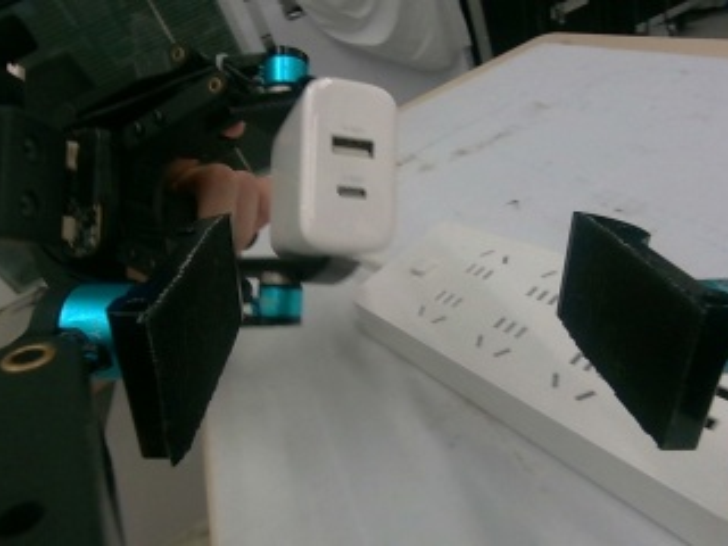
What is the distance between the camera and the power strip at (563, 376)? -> The photo places the power strip at (563, 376) at a depth of 20.3 centimetres.
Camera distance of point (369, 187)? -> The photo places point (369, 187) at a depth of 13.3 centimetres.
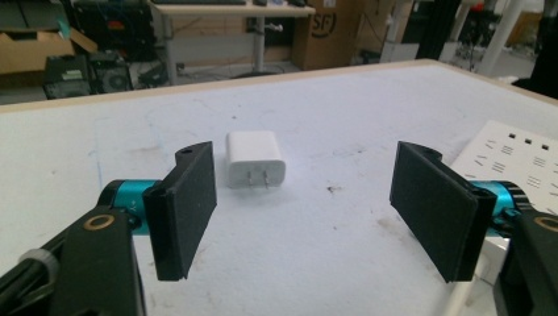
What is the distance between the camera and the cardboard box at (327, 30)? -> The photo places the cardboard box at (327, 30) at a depth of 256.3 centimetres.
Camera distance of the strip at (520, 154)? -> The photo places the strip at (520, 154) at a depth of 26.7 centimetres.
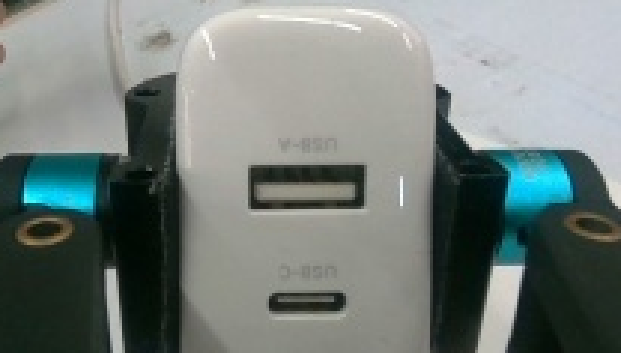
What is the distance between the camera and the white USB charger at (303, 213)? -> The photo places the white USB charger at (303, 213) at a depth of 8.9 centimetres.
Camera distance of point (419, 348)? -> The photo places point (419, 348) at a depth of 9.4 centimetres.
